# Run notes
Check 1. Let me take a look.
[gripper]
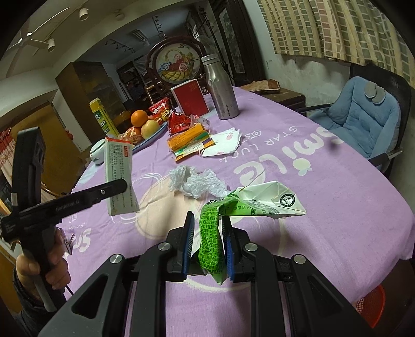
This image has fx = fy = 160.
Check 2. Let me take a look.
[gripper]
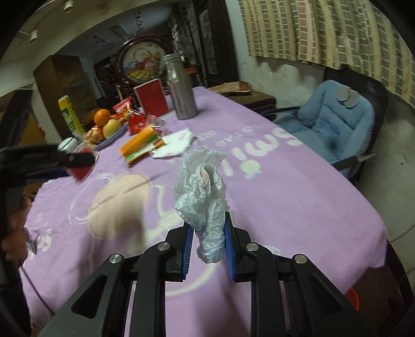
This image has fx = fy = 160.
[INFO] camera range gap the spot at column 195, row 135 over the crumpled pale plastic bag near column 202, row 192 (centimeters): 26.8
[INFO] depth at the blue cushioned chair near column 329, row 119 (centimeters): 58.0
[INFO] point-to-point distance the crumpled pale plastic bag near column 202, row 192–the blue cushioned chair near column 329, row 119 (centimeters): 81.6
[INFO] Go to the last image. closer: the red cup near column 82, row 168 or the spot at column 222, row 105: red cup near column 82, row 168
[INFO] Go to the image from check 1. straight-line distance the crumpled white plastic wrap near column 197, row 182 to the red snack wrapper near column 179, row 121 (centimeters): 33.2
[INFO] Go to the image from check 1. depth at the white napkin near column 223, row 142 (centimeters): 37.2
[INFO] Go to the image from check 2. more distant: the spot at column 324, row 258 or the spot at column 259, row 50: spot at column 259, row 50
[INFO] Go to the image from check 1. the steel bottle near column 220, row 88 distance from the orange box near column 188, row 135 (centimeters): 18.1
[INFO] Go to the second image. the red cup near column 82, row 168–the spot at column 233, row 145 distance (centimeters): 26.1
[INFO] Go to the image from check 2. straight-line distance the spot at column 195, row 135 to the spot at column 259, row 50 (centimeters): 119.1
